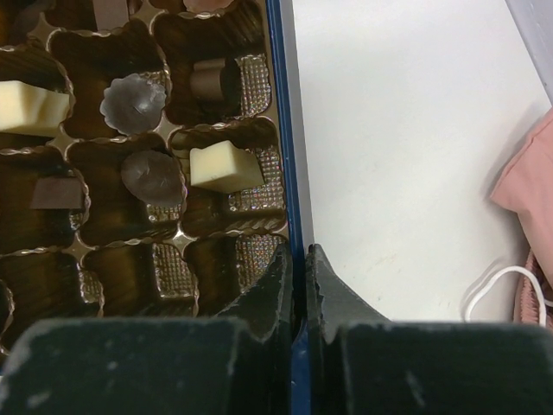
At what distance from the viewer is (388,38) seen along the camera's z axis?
13.92 inches

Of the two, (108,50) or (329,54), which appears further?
(329,54)

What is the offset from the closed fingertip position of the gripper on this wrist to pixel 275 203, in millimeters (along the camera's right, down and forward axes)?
(-10, -19, 28)

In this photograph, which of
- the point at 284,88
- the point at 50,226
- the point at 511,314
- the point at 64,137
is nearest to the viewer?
the point at 284,88

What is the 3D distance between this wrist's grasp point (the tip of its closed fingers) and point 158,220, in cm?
8.0

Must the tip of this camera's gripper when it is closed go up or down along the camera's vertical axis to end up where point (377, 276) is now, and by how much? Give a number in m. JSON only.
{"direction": "down", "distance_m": 0.043}

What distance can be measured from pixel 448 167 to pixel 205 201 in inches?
11.23

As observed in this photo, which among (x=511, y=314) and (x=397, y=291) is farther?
(x=511, y=314)

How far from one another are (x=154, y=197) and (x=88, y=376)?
0.149m

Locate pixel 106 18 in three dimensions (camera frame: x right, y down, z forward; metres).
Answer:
(-0.071, -0.079, 0.161)

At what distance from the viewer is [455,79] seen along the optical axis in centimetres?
37.8

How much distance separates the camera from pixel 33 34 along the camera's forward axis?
0.518ft

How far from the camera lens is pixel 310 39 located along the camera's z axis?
1.066 ft

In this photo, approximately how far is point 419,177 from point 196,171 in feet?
0.845

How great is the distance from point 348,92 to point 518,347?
326mm

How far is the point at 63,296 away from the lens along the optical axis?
18.5 cm

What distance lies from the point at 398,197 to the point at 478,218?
0.101 metres

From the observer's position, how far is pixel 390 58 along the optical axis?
0.352m

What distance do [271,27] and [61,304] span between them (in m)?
0.158

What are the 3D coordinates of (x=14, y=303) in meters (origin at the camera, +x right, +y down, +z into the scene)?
(-0.112, 0.041, 0.168)

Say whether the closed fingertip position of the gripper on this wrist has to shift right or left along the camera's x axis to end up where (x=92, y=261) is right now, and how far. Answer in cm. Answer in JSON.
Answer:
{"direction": "left", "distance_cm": 8.9}

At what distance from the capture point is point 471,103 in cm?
38.2

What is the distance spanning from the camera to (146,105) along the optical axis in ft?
0.557

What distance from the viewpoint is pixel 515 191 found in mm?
345

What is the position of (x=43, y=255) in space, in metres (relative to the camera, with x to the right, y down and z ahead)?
(-0.107, 0.022, 0.180)

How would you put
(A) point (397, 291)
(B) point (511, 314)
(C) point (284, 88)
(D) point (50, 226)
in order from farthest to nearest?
(B) point (511, 314), (A) point (397, 291), (D) point (50, 226), (C) point (284, 88)

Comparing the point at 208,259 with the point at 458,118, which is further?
the point at 458,118
